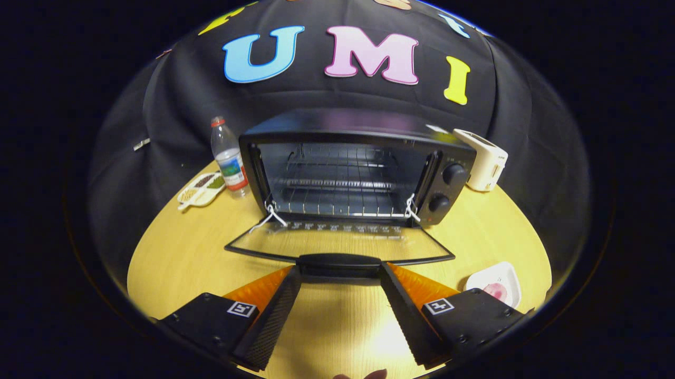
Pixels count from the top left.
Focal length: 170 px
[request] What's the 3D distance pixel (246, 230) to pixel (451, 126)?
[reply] 92.5 centimeters
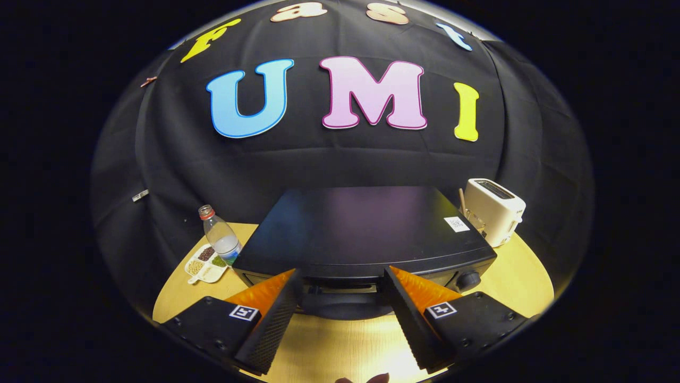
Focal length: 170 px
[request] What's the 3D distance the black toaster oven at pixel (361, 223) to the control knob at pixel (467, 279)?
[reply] 18.6 centimeters
